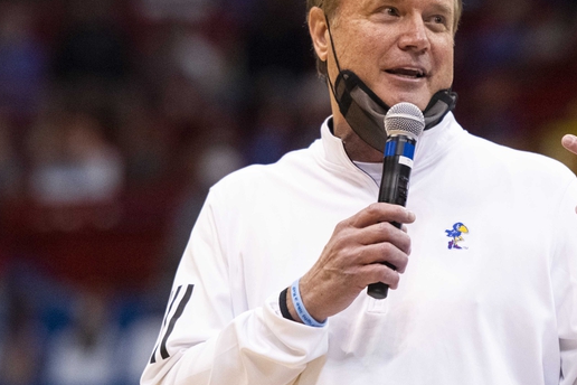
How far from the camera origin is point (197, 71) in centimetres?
3048

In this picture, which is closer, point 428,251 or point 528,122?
point 428,251

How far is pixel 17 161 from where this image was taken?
90.2ft

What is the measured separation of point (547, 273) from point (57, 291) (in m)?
19.8

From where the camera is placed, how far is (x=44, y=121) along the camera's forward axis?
2755 centimetres

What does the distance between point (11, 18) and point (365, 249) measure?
25692 mm

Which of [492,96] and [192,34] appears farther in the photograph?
[192,34]

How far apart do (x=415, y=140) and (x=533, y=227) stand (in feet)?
1.13

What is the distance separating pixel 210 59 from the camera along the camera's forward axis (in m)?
30.9

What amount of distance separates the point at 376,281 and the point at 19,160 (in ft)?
74.8

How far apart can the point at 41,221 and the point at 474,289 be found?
20.5 metres

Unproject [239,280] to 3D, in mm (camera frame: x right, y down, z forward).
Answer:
(-90, 162, 5694)

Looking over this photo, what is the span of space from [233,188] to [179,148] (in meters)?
22.0

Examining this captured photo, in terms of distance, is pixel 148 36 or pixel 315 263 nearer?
pixel 315 263

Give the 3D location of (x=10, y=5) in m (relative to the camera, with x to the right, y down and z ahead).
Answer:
(-2.85, -1.92, 31.87)

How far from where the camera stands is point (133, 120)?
27508 mm

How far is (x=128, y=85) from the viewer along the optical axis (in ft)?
96.7

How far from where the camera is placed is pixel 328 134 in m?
5.86

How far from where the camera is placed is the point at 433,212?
557 centimetres

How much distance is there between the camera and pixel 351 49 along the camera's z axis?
5.76m

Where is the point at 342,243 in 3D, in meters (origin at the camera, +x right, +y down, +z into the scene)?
(0.09, 0.08, 4.98)

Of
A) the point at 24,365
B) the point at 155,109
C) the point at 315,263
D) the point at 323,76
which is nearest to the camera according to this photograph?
the point at 315,263

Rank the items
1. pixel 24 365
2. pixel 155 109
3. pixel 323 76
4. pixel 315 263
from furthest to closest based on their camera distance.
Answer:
pixel 155 109, pixel 24 365, pixel 323 76, pixel 315 263
